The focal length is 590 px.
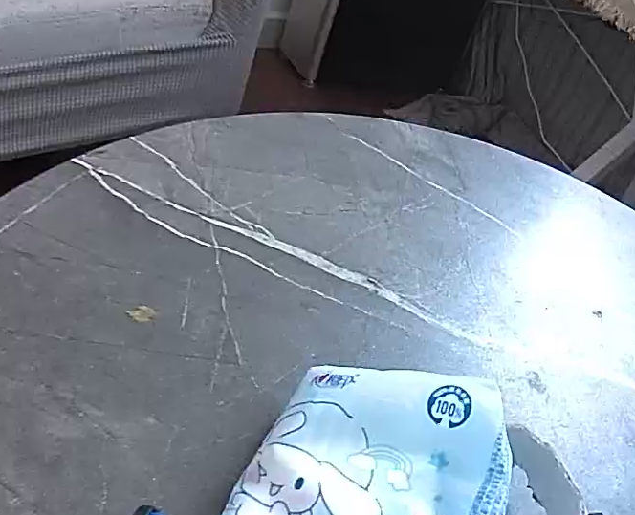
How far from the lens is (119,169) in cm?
23.1

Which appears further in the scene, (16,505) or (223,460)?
(223,460)

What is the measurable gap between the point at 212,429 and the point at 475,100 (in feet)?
5.284

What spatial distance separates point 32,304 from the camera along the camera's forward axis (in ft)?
0.563

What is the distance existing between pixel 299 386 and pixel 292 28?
5.088 ft

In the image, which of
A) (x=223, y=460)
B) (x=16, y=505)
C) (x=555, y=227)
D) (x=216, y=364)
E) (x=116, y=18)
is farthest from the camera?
(x=116, y=18)

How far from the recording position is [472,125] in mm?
1528

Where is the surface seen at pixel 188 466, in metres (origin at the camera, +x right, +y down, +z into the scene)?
(-0.035, 0.054, 0.145)

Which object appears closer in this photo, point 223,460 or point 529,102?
point 223,460

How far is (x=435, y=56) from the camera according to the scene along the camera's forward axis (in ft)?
5.231

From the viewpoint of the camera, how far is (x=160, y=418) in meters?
0.153

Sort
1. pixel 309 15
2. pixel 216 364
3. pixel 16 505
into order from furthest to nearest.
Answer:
pixel 309 15 > pixel 216 364 > pixel 16 505

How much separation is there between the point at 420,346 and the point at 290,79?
1441mm

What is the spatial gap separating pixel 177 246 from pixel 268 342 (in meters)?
0.051

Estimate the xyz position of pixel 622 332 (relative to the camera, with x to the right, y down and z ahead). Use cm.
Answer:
(13.4, 2.9, 23.3)

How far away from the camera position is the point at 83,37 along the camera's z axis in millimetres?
795

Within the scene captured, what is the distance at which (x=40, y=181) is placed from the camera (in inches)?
8.48

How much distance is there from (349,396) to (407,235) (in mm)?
110

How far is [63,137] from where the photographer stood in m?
0.898

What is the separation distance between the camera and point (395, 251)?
0.232 m

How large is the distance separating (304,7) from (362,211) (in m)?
1.401

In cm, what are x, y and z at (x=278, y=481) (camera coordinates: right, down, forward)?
(-1.0, 5.2, 12.9)

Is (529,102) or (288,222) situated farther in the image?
(529,102)
